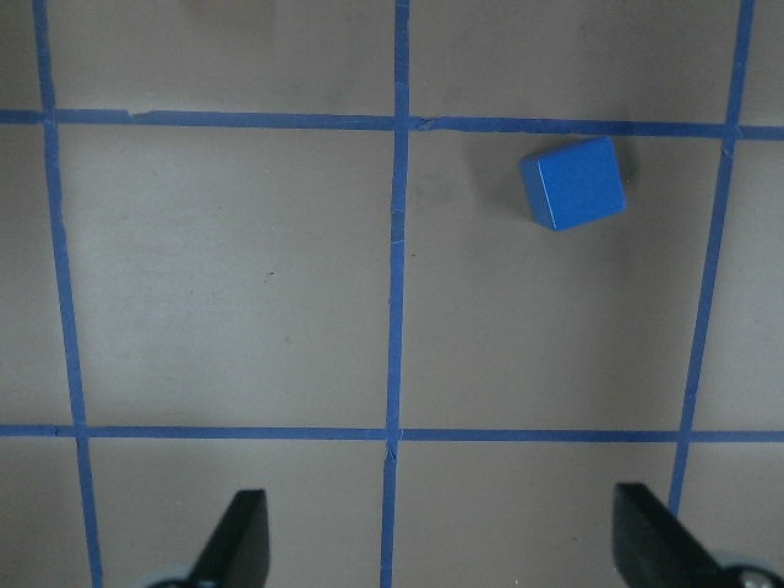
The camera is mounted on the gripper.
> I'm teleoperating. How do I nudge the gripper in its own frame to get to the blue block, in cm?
Right: 10.1 centimeters, then up: 10.5 centimeters, then forward: 21.8 centimeters
